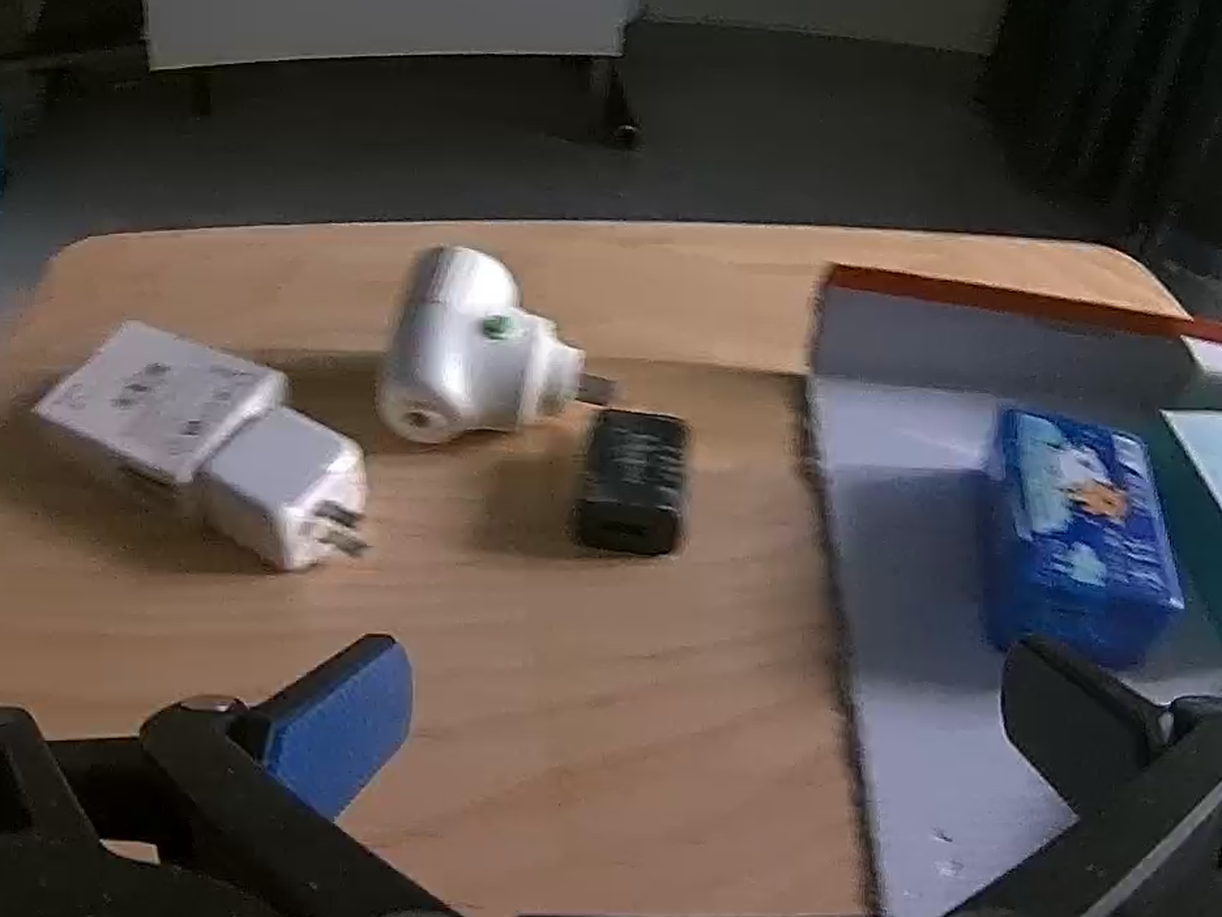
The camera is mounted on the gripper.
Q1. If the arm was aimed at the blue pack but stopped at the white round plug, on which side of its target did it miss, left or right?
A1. left

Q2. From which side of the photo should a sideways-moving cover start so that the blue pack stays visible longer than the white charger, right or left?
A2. left

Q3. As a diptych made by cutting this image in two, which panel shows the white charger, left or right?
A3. left

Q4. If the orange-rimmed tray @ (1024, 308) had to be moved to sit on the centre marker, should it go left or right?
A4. left

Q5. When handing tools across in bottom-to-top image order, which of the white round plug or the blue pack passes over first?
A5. the blue pack

